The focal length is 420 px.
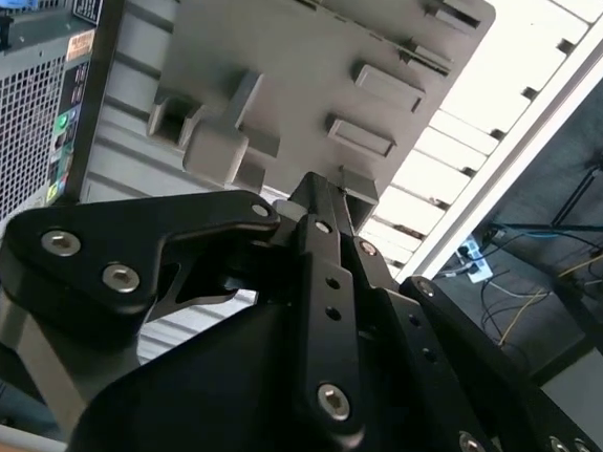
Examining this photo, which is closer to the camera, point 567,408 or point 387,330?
point 387,330

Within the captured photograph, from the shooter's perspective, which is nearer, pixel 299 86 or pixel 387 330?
pixel 387 330

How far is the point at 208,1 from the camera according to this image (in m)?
0.302

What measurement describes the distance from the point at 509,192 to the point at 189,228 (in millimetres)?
1385

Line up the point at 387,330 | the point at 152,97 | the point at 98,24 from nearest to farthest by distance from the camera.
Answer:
the point at 387,330, the point at 98,24, the point at 152,97

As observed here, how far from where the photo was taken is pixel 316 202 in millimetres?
146

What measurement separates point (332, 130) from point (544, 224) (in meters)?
1.274

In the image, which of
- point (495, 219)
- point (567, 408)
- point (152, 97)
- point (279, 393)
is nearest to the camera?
point (279, 393)

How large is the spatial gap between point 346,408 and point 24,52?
0.857ft

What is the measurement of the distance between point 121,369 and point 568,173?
4.826 feet

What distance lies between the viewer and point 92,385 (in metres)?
0.067

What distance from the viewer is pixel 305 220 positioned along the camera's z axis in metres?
0.126

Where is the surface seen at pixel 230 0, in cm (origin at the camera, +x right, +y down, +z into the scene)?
(-5.3, -16.7, 30.1)

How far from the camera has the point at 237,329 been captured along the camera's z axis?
8.1cm

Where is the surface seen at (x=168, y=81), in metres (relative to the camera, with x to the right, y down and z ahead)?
(-0.109, -0.119, 0.335)

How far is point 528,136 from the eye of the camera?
0.363 metres

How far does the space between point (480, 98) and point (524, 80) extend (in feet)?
0.116

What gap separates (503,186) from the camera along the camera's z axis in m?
0.386

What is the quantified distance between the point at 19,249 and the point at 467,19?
1.042 ft

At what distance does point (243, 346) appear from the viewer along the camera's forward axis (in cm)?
7.8

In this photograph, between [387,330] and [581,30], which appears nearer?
[387,330]

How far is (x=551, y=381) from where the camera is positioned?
168.3 cm

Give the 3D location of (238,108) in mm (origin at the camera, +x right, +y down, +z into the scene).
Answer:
(-39, -72, 253)
